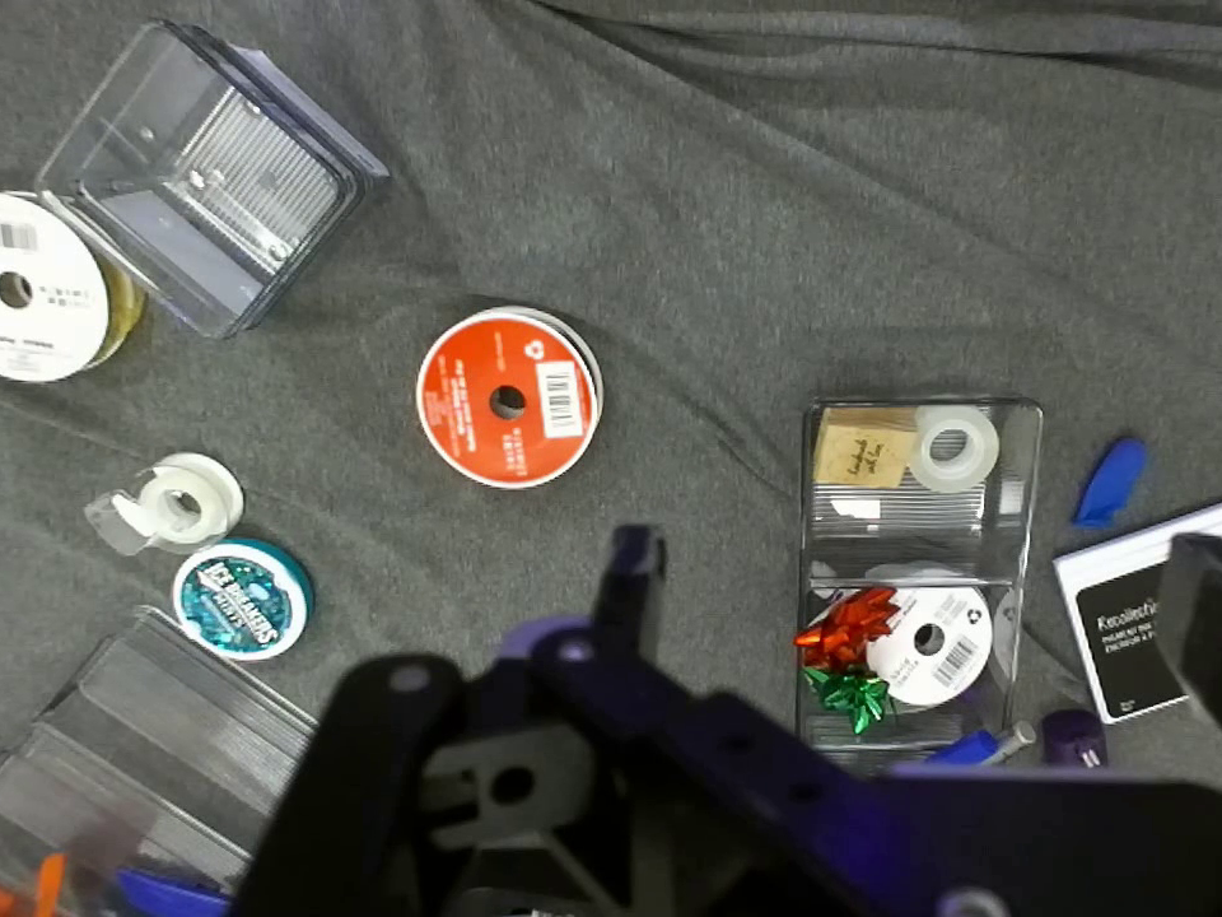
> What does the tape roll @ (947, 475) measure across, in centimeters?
about 5.2 centimeters
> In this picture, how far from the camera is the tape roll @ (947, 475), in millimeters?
about 555 millimeters
